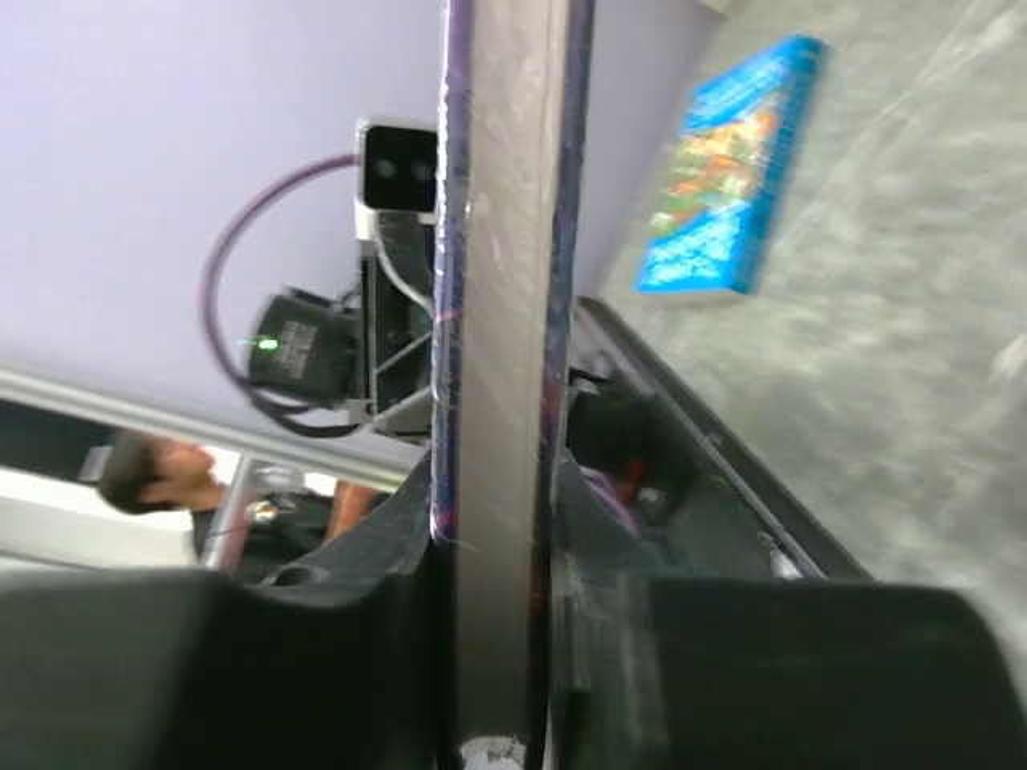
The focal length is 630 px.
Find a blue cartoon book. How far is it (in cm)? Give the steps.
Location: (711, 220)
Edge pixels: (689, 294), (760, 53)
Size in the image = √((760 − 689)² + (294 − 53)²) = 251 px
True size ≈ 20.2 cm
Distance = focal length × true size / size in the image = 630 × 20.2 / 251 = 50.7 cm
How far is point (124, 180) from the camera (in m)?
0.663
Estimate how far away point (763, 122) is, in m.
0.469
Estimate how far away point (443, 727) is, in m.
0.093
